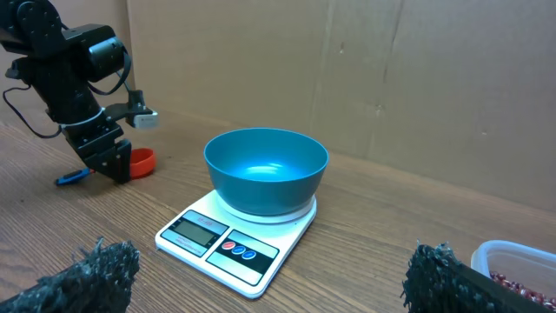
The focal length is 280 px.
The gripper's remaining advance to be level with the display located at 188,229 is 20.8 cm.
The arm's lateral step to align the jaws with the blue bowl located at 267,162 is 1.6 cm left.
The white scale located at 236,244 is located 25.3 cm from the end effector's fingertips.
The approach depth from the fingertips to the blue bowl is about 34.3 cm.
The horizontal offset in the image from the tool tip to the display located at 188,229 is 11.1 cm left.
